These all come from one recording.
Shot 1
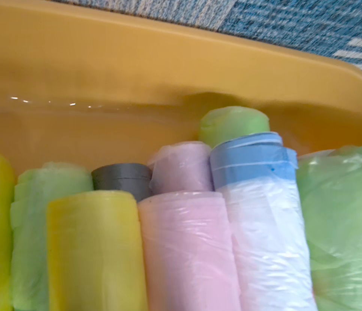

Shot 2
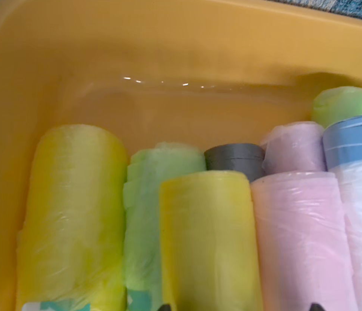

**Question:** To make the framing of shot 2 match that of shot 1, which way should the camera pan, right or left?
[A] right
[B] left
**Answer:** A

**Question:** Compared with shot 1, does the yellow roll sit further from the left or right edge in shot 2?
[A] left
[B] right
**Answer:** A

